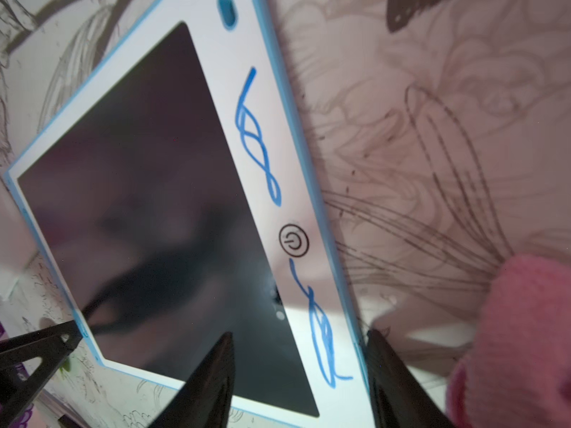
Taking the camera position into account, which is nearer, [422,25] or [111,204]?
[422,25]

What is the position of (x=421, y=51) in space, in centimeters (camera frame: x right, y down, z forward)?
(3.6, -4.0, 6.1)

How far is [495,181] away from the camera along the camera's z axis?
6.1cm

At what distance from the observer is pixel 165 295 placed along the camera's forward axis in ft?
0.511

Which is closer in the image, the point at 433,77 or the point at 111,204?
the point at 433,77

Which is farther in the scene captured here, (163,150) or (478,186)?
(163,150)

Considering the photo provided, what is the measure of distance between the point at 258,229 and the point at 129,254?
0.357ft

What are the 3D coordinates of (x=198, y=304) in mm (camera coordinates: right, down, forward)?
(-49, 48, 141)

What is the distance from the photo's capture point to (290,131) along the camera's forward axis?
83mm

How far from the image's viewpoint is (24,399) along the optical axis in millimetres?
193

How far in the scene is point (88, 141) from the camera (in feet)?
0.475

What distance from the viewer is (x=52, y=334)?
214mm

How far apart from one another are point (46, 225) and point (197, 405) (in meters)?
0.237

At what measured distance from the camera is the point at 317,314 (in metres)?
0.102

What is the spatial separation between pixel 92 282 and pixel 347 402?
211 mm

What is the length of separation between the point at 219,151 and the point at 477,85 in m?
0.086

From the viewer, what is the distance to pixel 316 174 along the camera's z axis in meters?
0.085

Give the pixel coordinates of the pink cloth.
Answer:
(555,333)

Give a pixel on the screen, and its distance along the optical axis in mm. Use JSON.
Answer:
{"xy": [140, 207], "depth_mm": 138}
